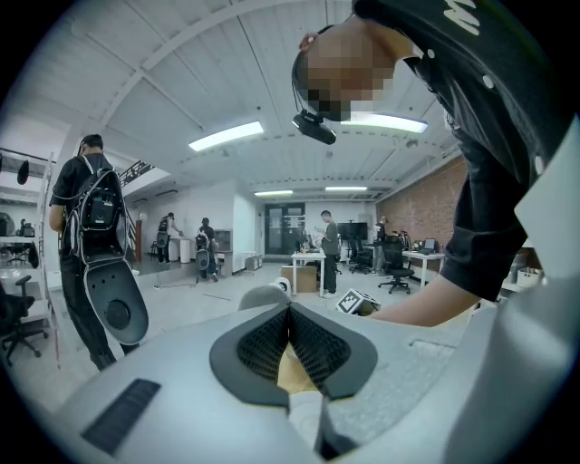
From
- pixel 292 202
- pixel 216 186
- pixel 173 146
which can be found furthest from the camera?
pixel 292 202

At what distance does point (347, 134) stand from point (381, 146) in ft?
2.14

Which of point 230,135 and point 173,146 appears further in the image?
point 173,146

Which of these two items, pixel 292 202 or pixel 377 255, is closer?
pixel 377 255

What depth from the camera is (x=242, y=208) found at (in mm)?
4267

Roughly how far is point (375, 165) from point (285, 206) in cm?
346.0

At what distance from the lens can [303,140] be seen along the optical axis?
2.21 meters

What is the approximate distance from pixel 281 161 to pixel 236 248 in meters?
2.72

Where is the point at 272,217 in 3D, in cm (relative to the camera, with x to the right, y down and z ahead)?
(-65.5, -67.8, 552.3)

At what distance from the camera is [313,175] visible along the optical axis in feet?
12.81

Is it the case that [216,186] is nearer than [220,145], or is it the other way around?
[220,145]

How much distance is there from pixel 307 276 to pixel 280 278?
0.62m

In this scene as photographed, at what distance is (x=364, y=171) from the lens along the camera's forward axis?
3.41 metres

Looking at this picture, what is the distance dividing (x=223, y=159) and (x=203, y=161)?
46.3 cm

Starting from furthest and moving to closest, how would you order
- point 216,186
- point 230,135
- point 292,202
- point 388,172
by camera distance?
point 292,202 > point 216,186 > point 388,172 > point 230,135

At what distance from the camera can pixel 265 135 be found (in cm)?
218.3

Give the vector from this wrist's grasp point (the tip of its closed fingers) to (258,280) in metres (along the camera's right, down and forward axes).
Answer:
(-0.775, 1.162, 3.293)

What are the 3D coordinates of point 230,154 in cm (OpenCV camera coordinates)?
(-118.8, -163.4, 247.3)

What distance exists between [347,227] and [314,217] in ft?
4.43

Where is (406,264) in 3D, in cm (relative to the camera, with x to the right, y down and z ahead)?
(327.2, 84.8, 306.6)

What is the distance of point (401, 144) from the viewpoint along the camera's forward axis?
1859 millimetres

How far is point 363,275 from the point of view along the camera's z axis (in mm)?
3727

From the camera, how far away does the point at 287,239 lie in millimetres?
5380

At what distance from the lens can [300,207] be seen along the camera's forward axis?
5340mm

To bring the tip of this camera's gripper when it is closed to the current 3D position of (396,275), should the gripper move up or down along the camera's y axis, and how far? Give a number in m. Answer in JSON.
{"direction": "down", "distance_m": 0.778}

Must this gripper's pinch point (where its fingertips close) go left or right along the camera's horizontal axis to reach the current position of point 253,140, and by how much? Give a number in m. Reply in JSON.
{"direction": "left", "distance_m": 0.683}

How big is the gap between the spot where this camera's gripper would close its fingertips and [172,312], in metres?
2.43
